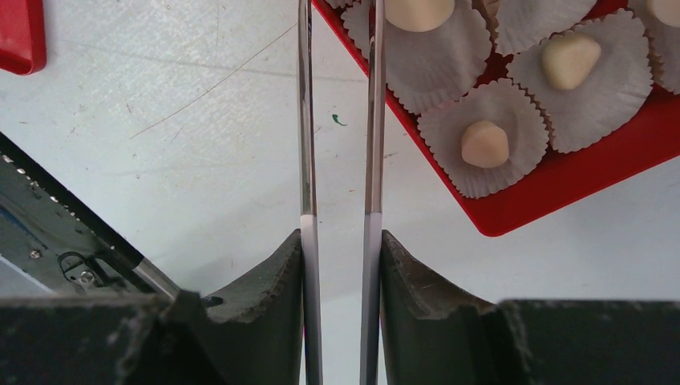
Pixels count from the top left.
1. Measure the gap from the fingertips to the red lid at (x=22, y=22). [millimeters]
265 millimeters
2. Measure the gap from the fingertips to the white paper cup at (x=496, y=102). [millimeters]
143 millimeters
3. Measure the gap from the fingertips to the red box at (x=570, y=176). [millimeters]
164 millimeters
